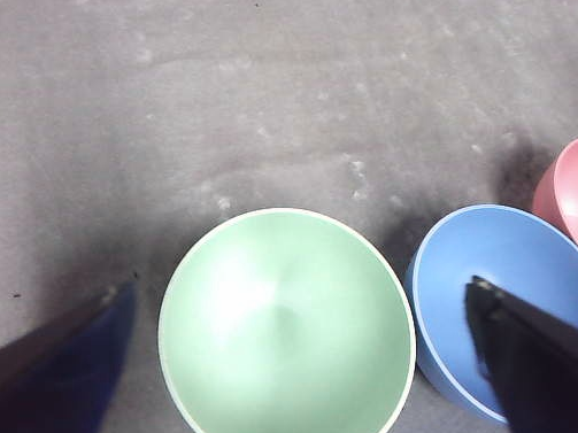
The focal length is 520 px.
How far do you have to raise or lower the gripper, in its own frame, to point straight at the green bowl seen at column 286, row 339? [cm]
down: 15.5 cm
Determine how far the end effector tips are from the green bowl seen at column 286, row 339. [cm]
~24.6 cm
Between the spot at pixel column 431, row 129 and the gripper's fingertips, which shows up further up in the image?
the spot at pixel column 431, row 129
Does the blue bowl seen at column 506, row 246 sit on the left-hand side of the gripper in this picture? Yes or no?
no
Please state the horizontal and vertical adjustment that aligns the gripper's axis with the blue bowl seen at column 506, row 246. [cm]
right: 15.9 cm; down: 11.3 cm
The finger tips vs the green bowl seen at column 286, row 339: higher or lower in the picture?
higher
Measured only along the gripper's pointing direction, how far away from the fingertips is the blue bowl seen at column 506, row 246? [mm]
~253 mm
